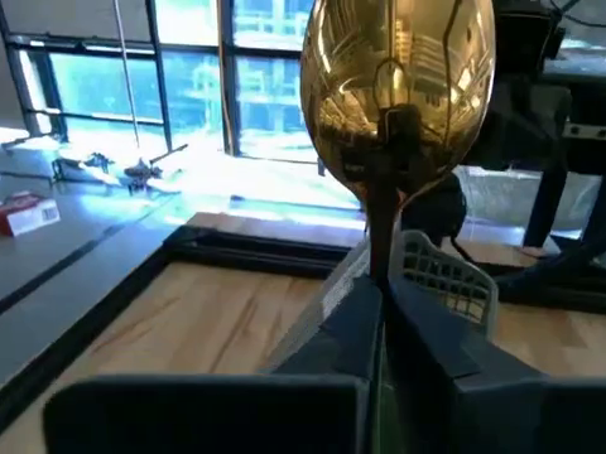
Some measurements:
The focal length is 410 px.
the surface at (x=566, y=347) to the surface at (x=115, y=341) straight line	0.53 m
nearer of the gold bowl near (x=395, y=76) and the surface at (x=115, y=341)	the gold bowl near (x=395, y=76)
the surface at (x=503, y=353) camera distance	0.06 m
